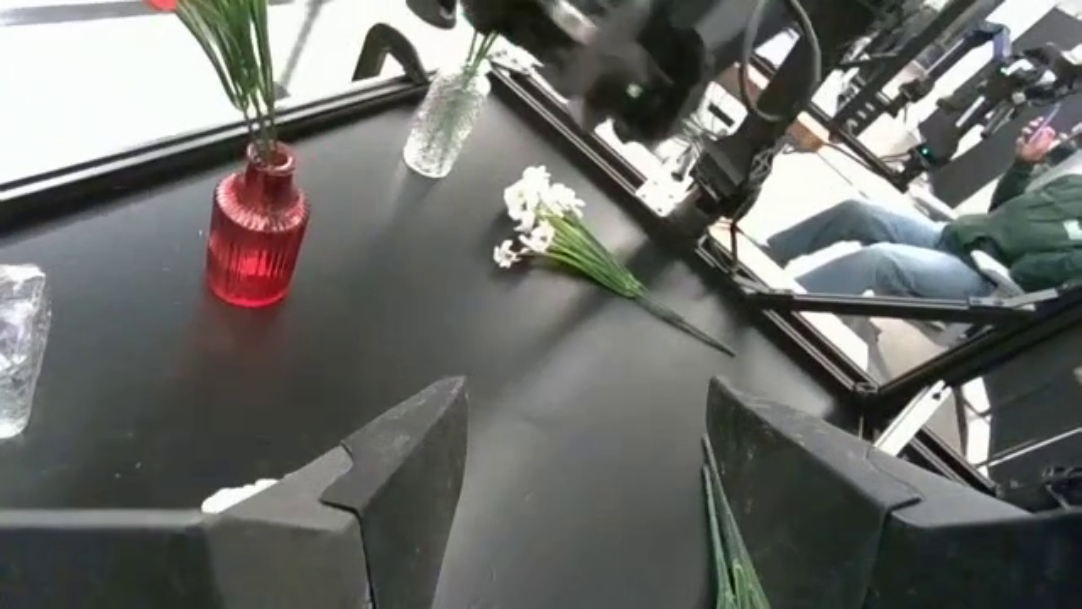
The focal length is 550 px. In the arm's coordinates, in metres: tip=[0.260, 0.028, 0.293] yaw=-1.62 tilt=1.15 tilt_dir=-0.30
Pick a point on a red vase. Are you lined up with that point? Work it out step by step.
Red vase: pixel (261, 205)
Spot straight below the gripper: below the image
Gap right in the image: about -0.115 m
Gap up in the image: about 0.234 m
Image right, in the arm's axes = (cos(yaw), sin(yaw)) = (cos(-1.62), sin(-1.62)) = (-0.049, -0.999)
Image up, in the arm's axes = (-sin(yaw), cos(yaw)) = (0.999, -0.049)
Move = gap right * image right + gap up * image up = -0.115 * (-0.049, -0.999) + 0.234 * (0.999, -0.049) = (0.239, 0.103) m
Goal = tip + move = (0.260, 0.028) + (0.239, 0.103) = (0.499, 0.131) m
Distance to move = sqrt(0.239^2 + 0.103^2) = 0.260 m
Lined up (within 0.02 m)? 0.260 >= 0.02, so no
